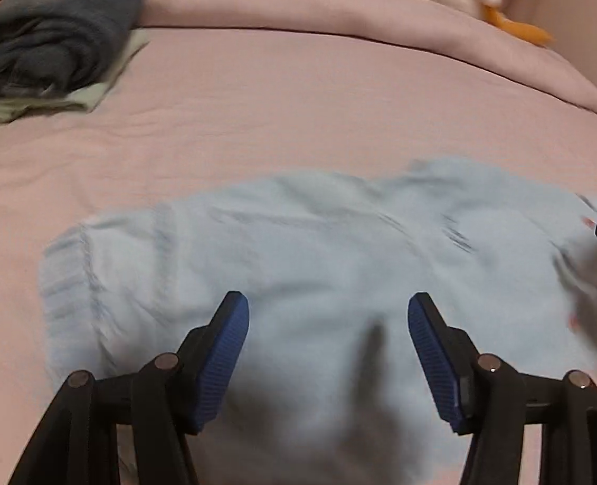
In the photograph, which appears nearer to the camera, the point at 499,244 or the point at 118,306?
the point at 118,306

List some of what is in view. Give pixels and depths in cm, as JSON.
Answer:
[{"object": "pink bed", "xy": [311, 110], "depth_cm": 29.3}]

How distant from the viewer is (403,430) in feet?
0.45

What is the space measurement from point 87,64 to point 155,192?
15.3 cm

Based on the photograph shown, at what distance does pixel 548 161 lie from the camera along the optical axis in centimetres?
32.7

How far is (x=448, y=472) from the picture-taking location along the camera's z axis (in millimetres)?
122

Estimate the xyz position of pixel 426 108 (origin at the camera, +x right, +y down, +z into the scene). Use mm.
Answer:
(150, -157, 337)

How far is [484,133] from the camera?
330 millimetres

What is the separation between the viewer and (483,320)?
0.587 ft

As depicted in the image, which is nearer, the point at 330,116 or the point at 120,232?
the point at 120,232

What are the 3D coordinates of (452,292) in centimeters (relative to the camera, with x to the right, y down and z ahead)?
(9.6, 3.3, 18.6)

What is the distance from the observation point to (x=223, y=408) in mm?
135

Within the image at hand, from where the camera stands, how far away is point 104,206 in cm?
19.0

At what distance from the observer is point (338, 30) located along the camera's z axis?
407 millimetres

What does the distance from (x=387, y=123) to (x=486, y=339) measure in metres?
0.23

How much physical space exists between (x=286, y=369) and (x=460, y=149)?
27.9cm

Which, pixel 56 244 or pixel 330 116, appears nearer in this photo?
pixel 56 244

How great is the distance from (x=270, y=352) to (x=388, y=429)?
7.0cm
